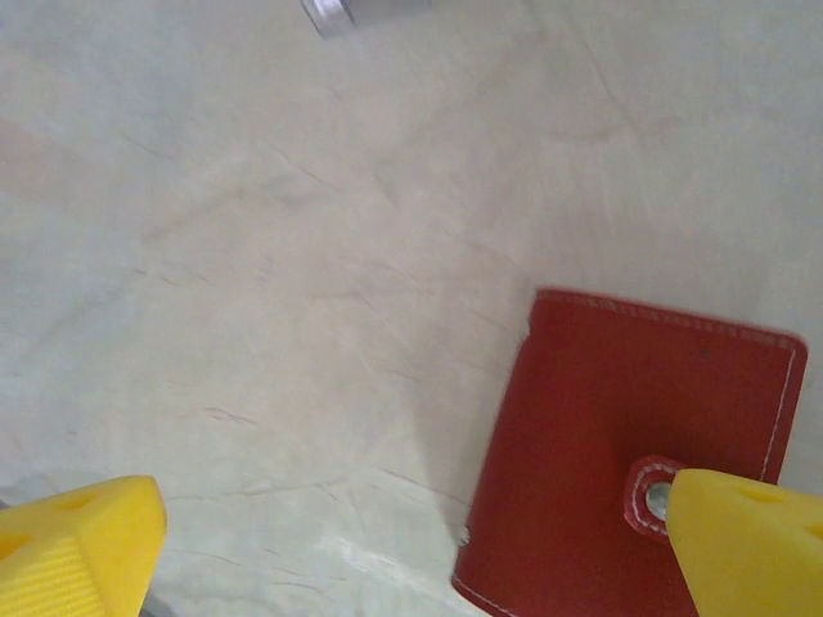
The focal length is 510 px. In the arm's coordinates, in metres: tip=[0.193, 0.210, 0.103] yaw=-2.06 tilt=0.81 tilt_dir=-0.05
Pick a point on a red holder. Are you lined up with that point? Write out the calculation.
Red holder: at (617, 450)
Where the gripper would land if it went straight down: (511, 474)
Error right in the picture: about 0.032 m
Error up in the picture: about 0.008 m
Picture right, in the arm's axes = (cos(yaw), sin(yaw)) = (cos(-2.06), sin(-2.06)) = (-0.470, -0.883)
Picture up, in the arm's axes = (-sin(yaw), cos(yaw)) = (0.883, -0.470)
Move = error right * picture right + error up * picture up = 0.032 * (-0.470, -0.883) + 0.008 * (0.883, -0.470) = (-0.008, -0.032) m
New position = tip + move = (0.193, 0.210) + (-0.008, -0.032) = (0.185, 0.178) m
Distance to move = sqrt((-0.008)^2 + (-0.032)^2) = 0.033 m
Lined up (within 0.02 m)? 0.033 >= 0.02, so no
